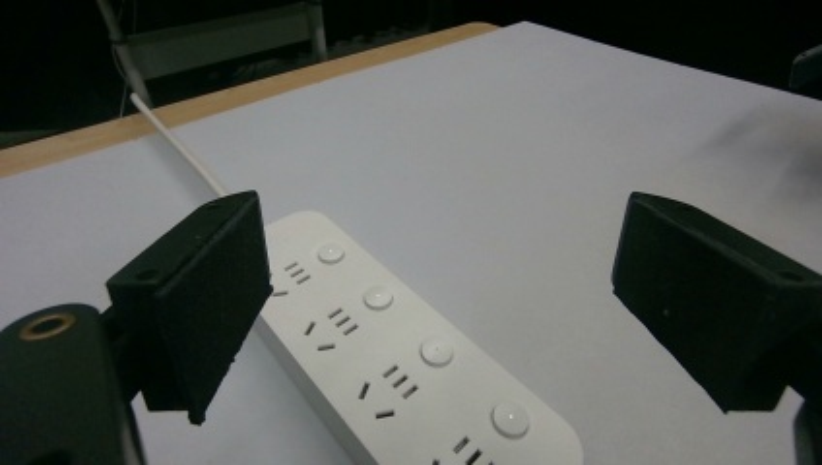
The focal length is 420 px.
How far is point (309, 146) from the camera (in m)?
0.393
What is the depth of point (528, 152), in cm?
38.9
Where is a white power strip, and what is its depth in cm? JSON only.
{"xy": [421, 403], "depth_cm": 17.7}
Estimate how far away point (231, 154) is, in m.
0.382
